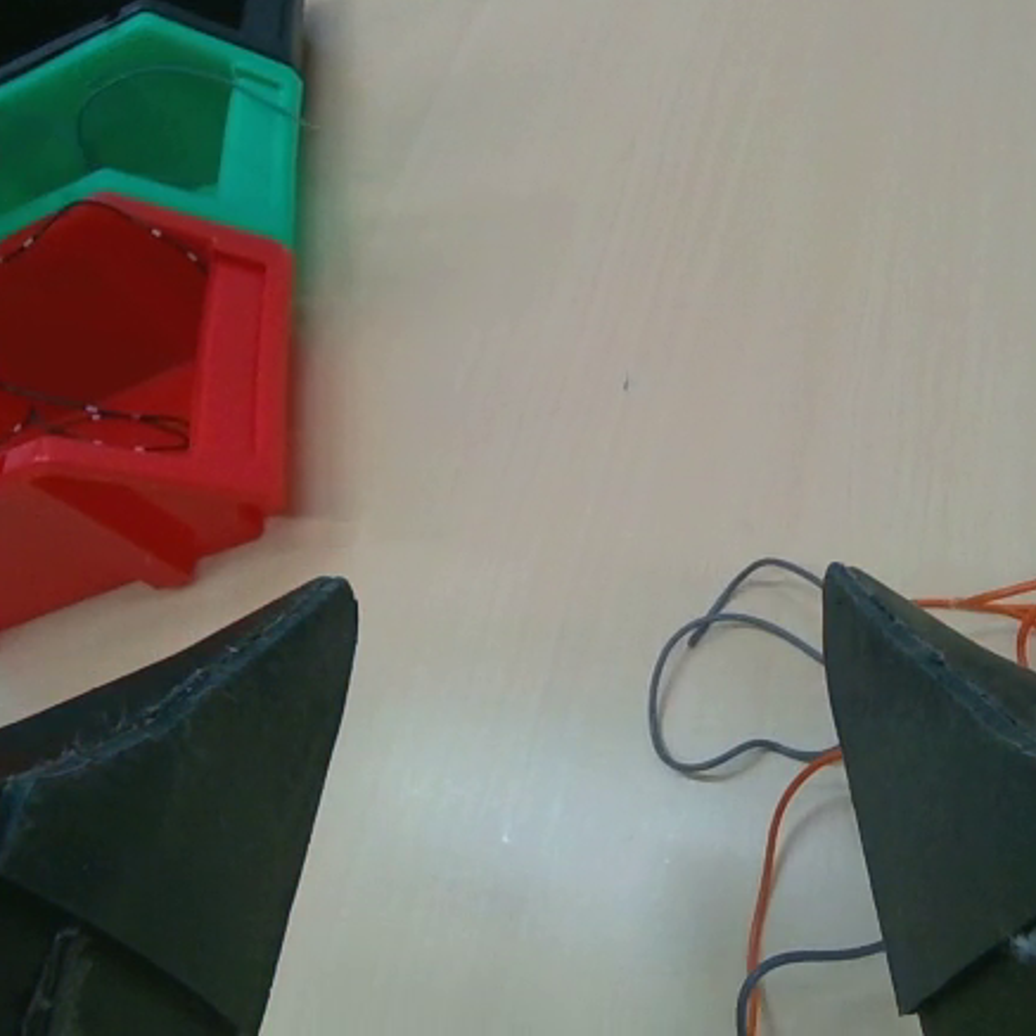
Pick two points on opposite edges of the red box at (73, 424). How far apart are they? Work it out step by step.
Real size ≈ 13.6 cm
Edge pixels: (73, 207), (73, 600)
Size in pixels = 600 − 207 = 393 px
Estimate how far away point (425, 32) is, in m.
0.47
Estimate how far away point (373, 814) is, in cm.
25.5
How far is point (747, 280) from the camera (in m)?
0.31
